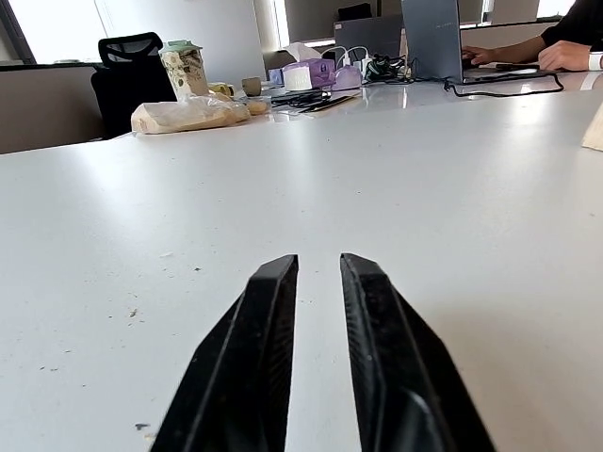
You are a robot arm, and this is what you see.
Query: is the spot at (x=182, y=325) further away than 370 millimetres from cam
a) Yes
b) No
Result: b
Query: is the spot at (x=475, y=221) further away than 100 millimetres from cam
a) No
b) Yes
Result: b
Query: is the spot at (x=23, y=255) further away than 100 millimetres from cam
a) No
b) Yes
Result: b
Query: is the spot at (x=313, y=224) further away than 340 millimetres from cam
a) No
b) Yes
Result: a
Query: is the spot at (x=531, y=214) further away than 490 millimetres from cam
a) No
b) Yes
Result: a
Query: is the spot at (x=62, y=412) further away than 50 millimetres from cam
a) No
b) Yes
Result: b
